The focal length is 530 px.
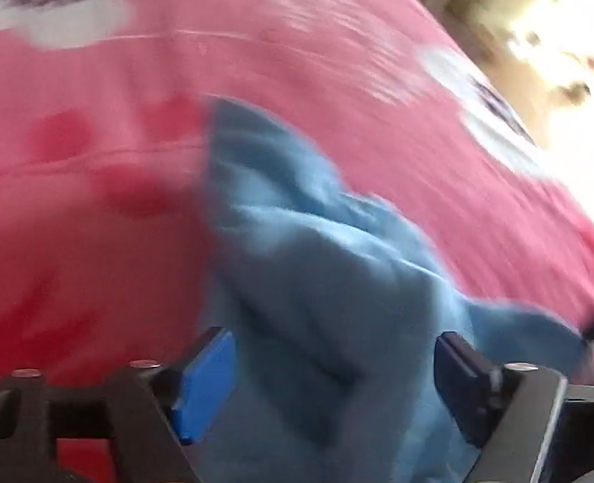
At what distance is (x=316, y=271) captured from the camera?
7.89 inches

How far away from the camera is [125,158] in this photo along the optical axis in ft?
1.06

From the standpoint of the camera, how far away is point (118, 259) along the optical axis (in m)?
0.28

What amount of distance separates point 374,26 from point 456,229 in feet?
0.90

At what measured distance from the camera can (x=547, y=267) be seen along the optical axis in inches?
15.21

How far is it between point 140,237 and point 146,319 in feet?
0.17

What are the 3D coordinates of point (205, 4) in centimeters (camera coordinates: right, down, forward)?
(-8.7, -21.6, 45.8)

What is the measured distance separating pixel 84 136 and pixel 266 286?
0.19 metres

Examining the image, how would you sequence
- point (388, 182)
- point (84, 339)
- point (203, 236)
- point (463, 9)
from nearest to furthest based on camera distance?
point (84, 339) → point (203, 236) → point (388, 182) → point (463, 9)

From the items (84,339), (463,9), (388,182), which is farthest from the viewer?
(463,9)

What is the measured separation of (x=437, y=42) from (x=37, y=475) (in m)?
0.59

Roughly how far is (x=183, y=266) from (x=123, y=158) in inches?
3.39

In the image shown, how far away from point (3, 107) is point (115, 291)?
156mm

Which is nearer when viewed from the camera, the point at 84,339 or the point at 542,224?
the point at 84,339

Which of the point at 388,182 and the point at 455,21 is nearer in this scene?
the point at 388,182

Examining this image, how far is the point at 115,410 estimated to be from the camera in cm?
8.5

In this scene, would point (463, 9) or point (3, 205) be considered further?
point (463, 9)

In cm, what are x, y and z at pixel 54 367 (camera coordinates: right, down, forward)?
(-11.3, 5.9, 22.8)

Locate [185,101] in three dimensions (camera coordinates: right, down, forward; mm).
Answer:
(-81, -99, 372)

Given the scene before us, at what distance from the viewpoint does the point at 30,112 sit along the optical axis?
1.040 feet

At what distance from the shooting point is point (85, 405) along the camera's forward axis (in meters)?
0.09

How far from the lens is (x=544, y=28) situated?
6.495 feet

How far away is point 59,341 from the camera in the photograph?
0.778 feet
